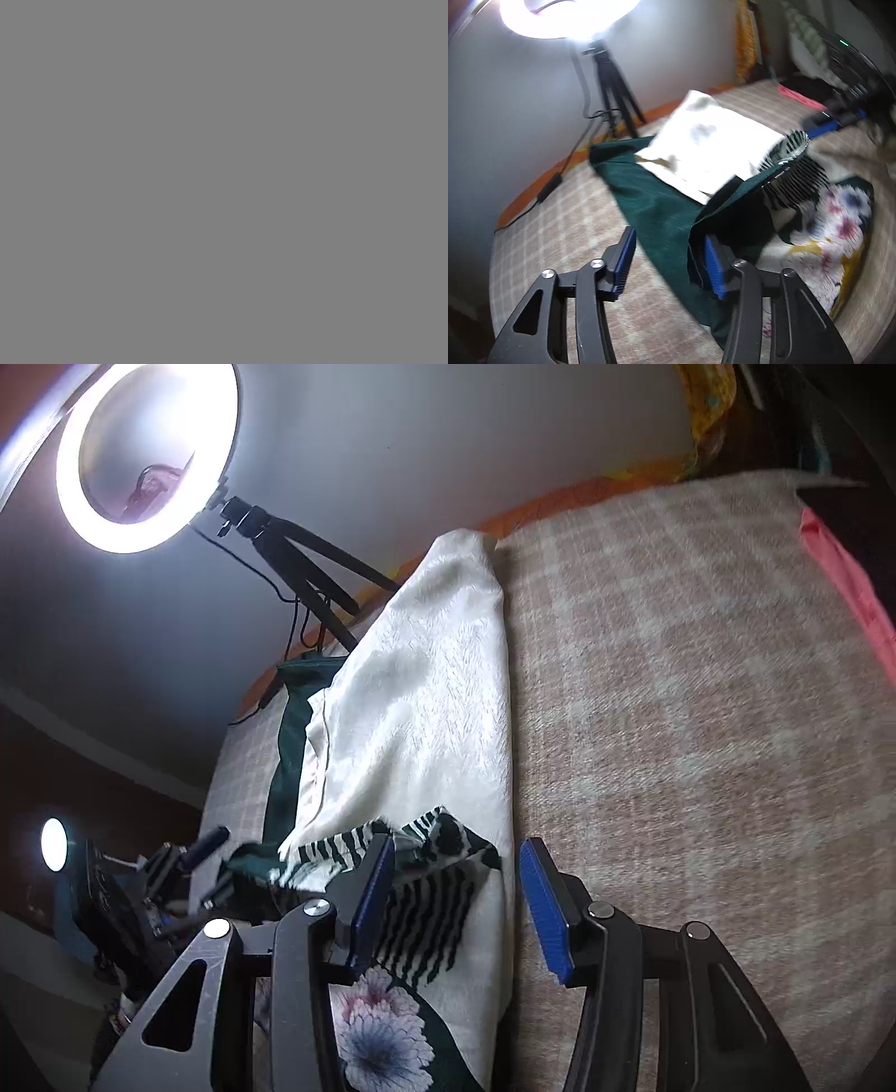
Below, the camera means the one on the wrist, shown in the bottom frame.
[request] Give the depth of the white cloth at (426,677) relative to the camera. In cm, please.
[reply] 20.7
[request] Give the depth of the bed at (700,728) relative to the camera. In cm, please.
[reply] 10.0
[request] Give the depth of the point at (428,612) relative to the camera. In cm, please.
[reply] 24.2
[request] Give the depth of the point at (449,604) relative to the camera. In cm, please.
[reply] 23.0
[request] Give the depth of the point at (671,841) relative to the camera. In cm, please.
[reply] 9.3
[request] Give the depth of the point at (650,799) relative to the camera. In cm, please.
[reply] 10.3
